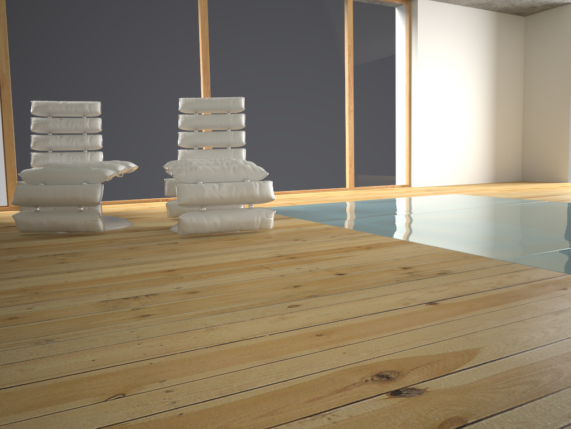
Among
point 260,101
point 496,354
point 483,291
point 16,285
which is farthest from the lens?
point 260,101

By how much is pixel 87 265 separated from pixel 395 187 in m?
5.08

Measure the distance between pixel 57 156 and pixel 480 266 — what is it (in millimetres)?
3561

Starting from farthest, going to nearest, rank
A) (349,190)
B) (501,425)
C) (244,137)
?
1. (349,190)
2. (244,137)
3. (501,425)

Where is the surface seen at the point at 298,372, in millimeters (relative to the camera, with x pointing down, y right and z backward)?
(353, 26, -1008)

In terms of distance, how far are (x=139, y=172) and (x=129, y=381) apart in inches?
168

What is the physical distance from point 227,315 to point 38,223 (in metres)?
2.02

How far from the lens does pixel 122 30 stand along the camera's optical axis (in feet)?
16.0

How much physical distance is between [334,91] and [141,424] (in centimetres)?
558

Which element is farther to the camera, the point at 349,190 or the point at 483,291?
the point at 349,190

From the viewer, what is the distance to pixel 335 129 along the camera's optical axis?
20.1ft

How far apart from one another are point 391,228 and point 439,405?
2.14m

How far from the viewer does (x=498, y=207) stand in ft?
13.0

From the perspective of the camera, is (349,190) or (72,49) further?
(349,190)

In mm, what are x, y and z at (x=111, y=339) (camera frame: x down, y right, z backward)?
(344, -428, -1214)

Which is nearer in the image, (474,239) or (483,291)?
(483,291)

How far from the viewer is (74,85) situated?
471 centimetres

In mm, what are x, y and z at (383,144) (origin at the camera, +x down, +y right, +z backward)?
(-723, 1284, -6483)

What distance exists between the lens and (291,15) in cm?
573

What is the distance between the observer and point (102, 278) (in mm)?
1849

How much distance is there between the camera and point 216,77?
536cm

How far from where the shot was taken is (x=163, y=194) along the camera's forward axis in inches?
204

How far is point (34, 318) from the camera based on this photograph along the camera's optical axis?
1396 mm
